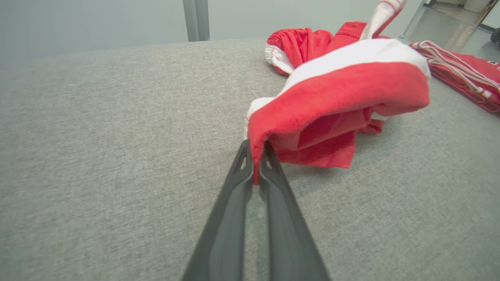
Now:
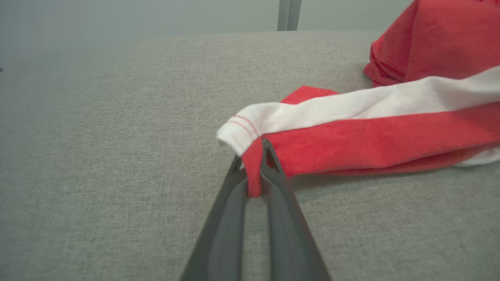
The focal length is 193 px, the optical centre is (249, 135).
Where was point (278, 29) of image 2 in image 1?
[190, 37]
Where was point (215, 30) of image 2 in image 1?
[117, 41]
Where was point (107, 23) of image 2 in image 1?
out of view
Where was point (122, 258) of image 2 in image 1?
out of view
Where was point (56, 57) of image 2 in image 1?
out of view
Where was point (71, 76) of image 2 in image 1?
out of view
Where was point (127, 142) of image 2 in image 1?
out of view
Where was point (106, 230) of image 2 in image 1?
out of view
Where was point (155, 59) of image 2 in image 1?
out of view
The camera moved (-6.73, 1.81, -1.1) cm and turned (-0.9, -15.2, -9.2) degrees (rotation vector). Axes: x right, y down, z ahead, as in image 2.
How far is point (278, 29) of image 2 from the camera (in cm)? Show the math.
In image 1: (190, 37)
Lens distortion: small
Without the rotation = (190, 37) rotated by (0.9, 15.2, 9.2) degrees = (258, 33)
Parallax in x = 258 - 278 = -20 px
Pixels from centre = 258 - 249 = 9 px
Depth = (focal length * move right - pixels from centre * move ahead) / parallax = (193 * (-6.73) - 9 * (-1.1)) / (-20) = (-1298.89 - (-9.9)) / (-20) = -1288.99 / (-20) = 64.4 cm
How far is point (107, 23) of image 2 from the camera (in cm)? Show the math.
In image 1: out of view, so can't triangulate
Depth by eye: about 53.2 cm
